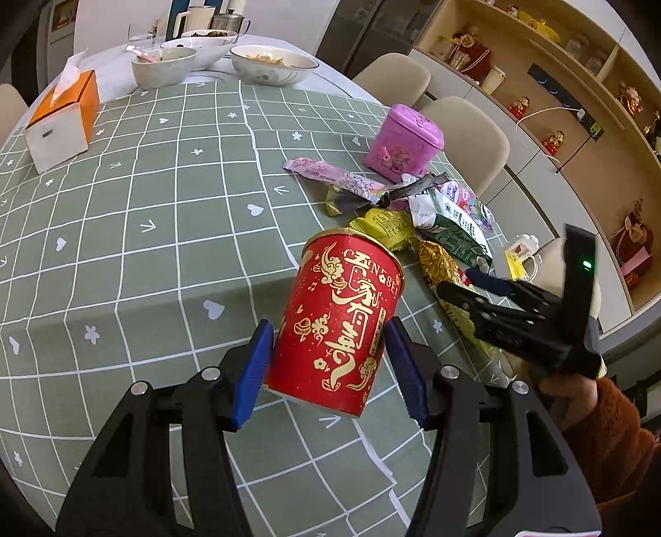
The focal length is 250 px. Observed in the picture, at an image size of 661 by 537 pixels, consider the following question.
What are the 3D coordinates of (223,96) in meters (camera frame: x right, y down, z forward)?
(-0.162, -0.257, 0.306)

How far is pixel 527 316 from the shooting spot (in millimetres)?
148

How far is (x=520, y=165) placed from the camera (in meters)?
0.765

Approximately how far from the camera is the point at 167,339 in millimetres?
139

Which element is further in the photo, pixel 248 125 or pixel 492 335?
pixel 248 125

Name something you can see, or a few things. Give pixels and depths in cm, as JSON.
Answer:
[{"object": "table", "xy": [145, 256], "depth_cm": 15.9}, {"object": "red cup", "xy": [337, 322], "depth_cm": 10.4}]

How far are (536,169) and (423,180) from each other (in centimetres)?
90.0

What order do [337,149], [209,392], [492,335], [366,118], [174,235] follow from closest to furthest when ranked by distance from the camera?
1. [209,392]
2. [492,335]
3. [174,235]
4. [337,149]
5. [366,118]

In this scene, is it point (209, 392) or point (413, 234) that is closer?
point (209, 392)

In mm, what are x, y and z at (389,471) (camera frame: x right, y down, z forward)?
(46, 158, 140)

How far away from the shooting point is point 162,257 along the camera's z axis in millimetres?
165

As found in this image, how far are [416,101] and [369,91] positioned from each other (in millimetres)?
264

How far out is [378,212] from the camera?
9.73 inches

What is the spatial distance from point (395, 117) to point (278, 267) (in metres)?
0.219

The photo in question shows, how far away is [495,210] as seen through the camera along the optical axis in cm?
92.0

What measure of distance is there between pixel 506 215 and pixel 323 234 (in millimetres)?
1093

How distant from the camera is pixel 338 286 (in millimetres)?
111

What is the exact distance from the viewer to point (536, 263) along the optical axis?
0.281 meters
